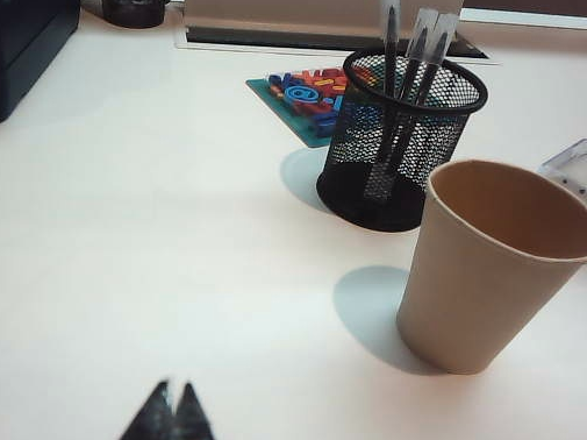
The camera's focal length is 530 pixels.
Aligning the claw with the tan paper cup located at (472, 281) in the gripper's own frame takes 0.118 metres right and 0.070 metres down.
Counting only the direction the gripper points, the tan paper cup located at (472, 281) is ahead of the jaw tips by 0.124 metres.
